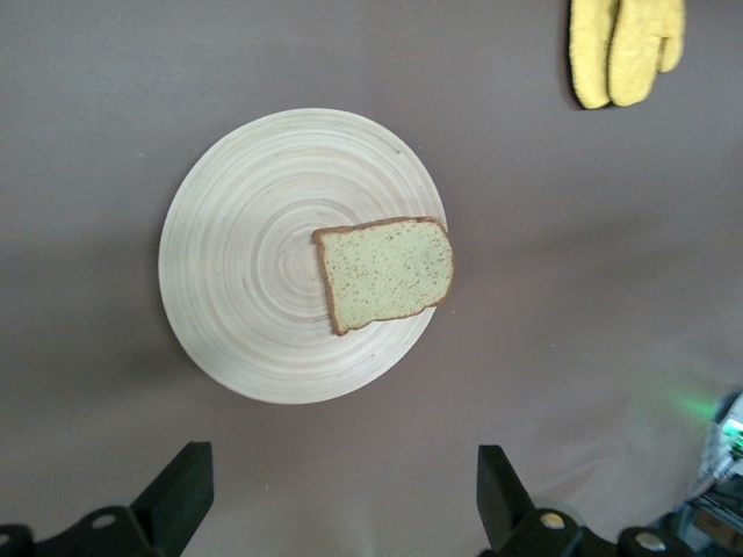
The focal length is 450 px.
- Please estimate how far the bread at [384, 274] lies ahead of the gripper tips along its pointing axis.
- 32.1 centimeters
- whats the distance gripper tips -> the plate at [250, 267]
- 30.9 centimeters
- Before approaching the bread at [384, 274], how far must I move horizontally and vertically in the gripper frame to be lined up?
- 2.0 centimeters right, 4.4 centimeters up
